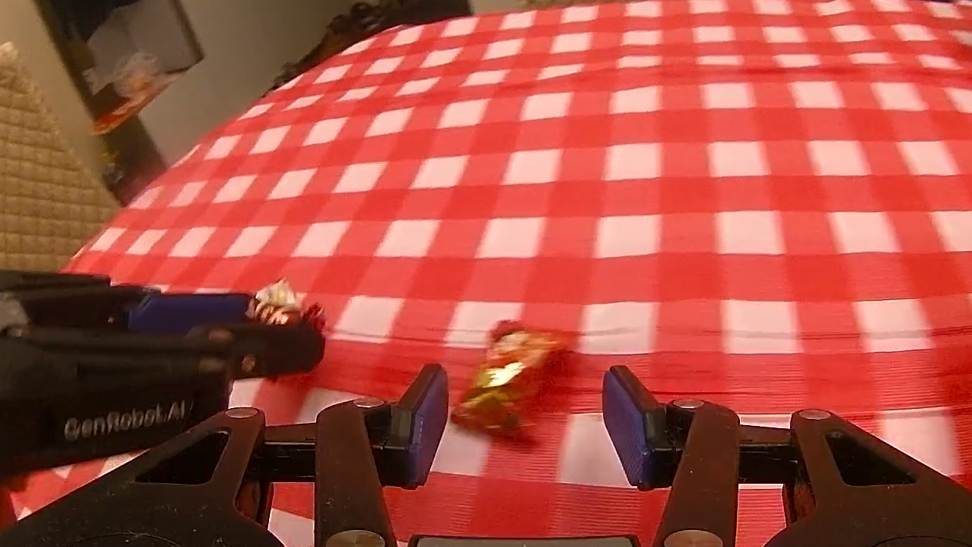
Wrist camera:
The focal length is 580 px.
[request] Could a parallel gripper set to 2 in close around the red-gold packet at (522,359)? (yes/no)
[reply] Yes
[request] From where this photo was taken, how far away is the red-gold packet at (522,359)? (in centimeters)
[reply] 19.9
